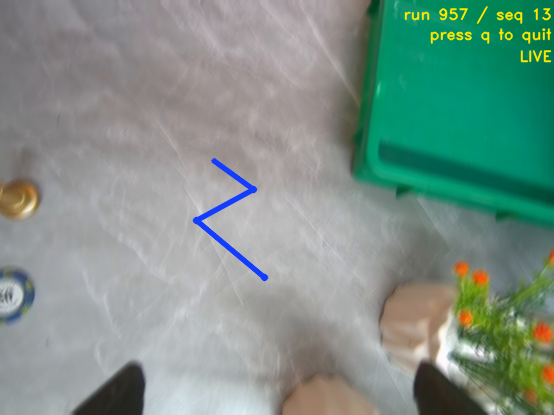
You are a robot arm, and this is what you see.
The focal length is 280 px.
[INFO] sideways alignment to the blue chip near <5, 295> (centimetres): left by 22.6
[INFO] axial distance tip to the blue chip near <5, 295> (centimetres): 11.5
